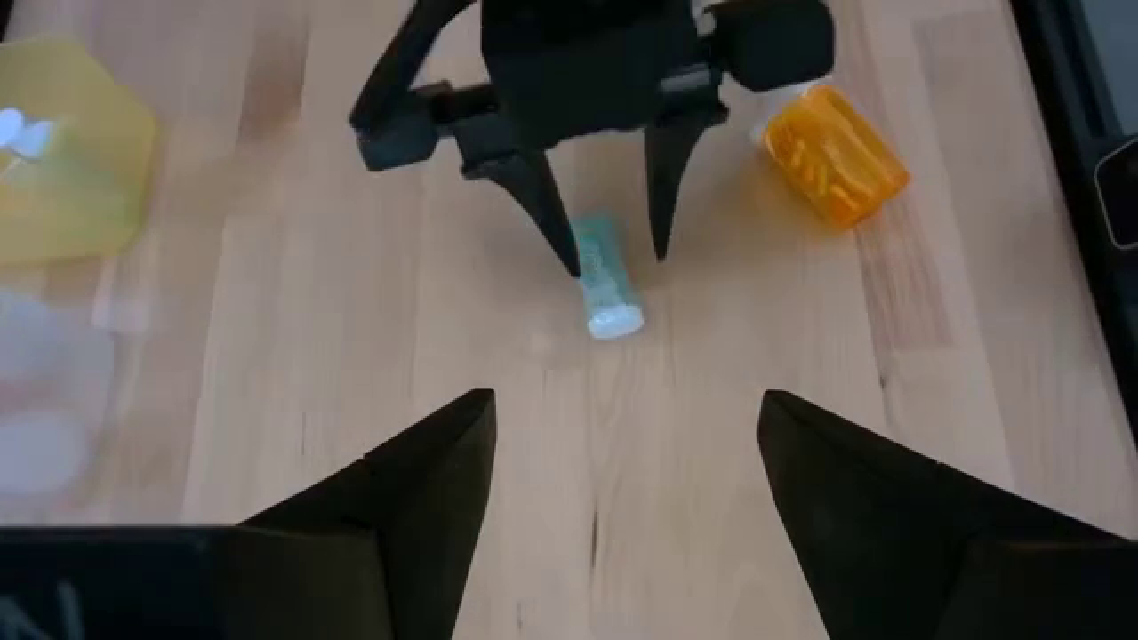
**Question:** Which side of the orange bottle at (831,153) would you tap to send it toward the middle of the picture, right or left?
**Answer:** right

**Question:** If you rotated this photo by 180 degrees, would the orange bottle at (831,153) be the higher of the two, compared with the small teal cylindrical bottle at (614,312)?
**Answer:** no

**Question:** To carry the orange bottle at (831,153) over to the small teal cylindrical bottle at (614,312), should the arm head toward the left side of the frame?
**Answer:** yes

